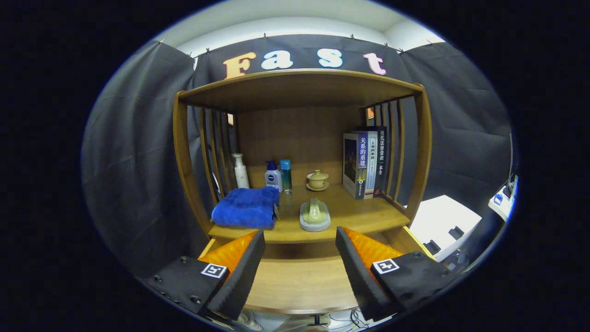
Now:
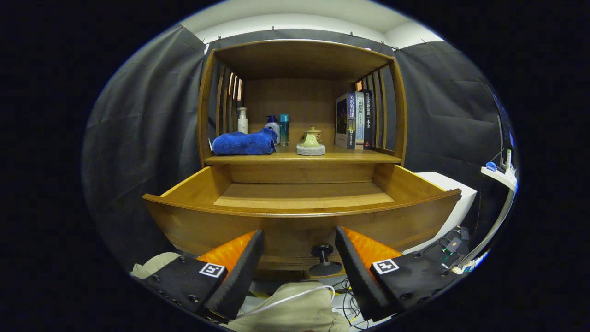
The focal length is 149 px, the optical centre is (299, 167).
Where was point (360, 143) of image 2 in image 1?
[370, 192]
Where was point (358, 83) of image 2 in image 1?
[369, 109]
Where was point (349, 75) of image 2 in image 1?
[359, 102]
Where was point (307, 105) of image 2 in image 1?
[310, 141]
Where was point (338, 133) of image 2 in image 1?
[346, 175]
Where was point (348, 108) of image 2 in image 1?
[358, 154]
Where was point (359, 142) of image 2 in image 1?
[368, 192]
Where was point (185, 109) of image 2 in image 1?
hidden
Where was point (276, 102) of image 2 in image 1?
[275, 136]
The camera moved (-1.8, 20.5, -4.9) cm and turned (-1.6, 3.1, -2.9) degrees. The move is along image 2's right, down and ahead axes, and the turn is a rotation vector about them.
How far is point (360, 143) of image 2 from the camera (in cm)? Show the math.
Same point in image 1: (370, 192)
Lens distortion: too large to triangulate
Depth ≈ 52.6 cm
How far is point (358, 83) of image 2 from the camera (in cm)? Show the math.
Same point in image 1: (369, 109)
Lens distortion: too large to triangulate
Depth ≈ 58.9 cm
